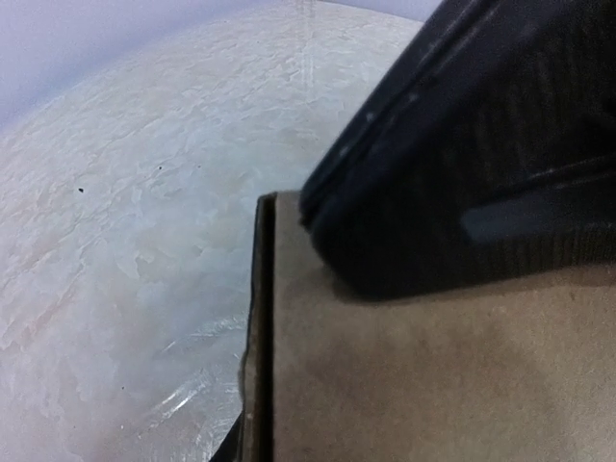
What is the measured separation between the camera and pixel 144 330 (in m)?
0.147

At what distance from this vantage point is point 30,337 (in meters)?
0.139

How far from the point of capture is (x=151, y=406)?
123mm

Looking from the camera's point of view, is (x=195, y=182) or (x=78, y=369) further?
(x=195, y=182)

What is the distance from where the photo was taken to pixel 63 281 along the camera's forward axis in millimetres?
163

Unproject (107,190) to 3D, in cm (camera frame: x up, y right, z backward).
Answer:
(3.0, -14.3, -21.2)

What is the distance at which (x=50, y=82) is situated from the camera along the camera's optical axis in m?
0.345

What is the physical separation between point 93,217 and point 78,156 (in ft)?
0.302

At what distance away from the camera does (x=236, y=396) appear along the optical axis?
0.128 m

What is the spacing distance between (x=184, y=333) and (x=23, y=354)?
0.102m

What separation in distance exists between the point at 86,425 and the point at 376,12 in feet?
2.089

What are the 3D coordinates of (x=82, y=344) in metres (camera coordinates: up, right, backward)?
(-0.057, -0.115, -0.140)

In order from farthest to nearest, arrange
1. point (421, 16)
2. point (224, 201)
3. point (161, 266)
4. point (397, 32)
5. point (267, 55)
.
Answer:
point (421, 16)
point (397, 32)
point (267, 55)
point (224, 201)
point (161, 266)

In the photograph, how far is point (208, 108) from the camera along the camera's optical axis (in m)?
0.275

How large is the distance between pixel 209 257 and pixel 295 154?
0.315 ft

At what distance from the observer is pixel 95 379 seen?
129 mm

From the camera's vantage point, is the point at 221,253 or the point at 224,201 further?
the point at 224,201
